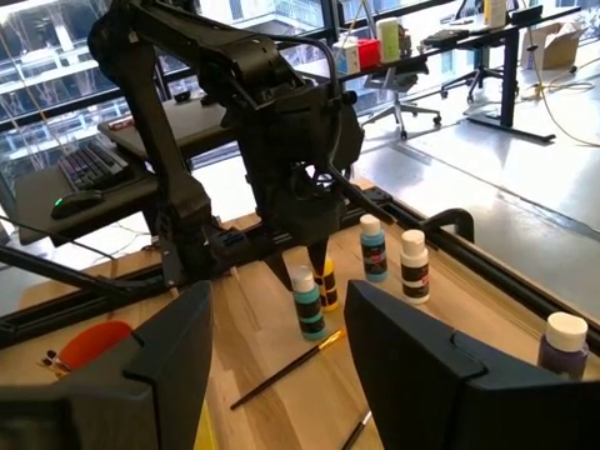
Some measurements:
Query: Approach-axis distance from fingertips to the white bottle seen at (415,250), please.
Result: About 36.5 cm.
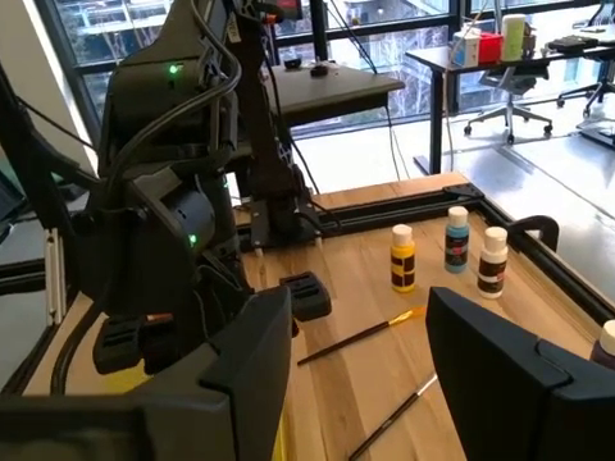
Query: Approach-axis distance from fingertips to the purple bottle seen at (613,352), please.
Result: About 21.9 cm.
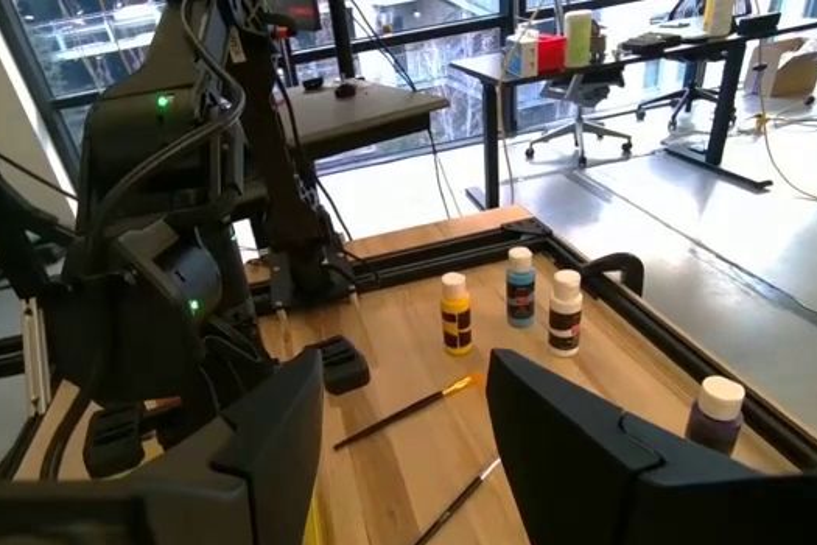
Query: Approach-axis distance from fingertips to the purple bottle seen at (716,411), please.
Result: About 22.1 cm.
